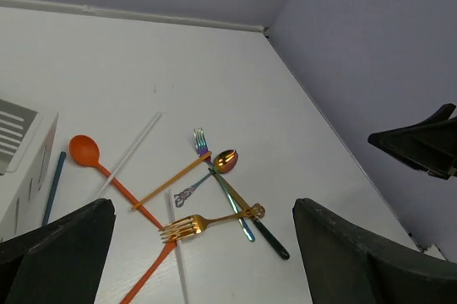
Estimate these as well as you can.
To place the thin white stick @ (124,158) at the horizontal centre of the image, should we move it left or right? right
Which side should the gripper move toward to decrease its distance from the iridescent fork @ (201,145)? left
Would the fingertips end up beyond the thin white stick @ (124,158) if the gripper moved forward exactly 50 cm? yes
